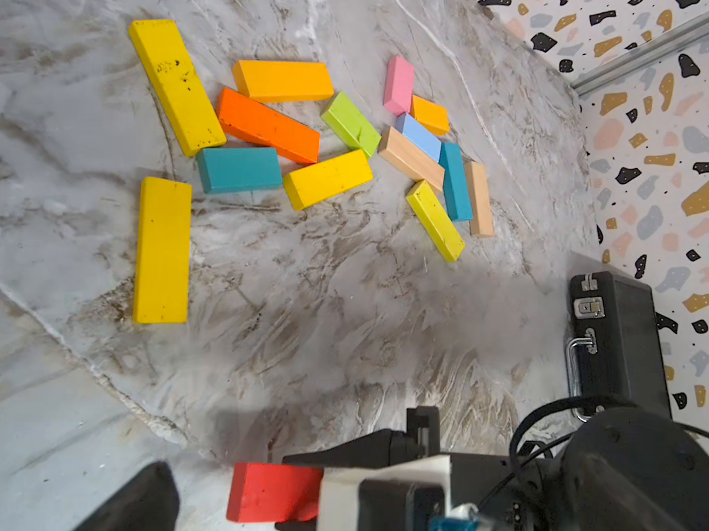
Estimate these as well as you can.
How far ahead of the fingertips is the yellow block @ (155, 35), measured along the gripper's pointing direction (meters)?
0.264 m

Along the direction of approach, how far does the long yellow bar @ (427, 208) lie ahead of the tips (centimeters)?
35.7 cm

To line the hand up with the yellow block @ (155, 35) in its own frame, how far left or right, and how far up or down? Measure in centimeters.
Left: 15.4 cm; up: 7.9 cm

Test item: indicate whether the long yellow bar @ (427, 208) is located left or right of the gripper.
Right

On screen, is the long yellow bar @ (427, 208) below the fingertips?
No

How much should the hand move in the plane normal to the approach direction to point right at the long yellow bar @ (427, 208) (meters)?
Right: 0.059 m; down: 0.082 m

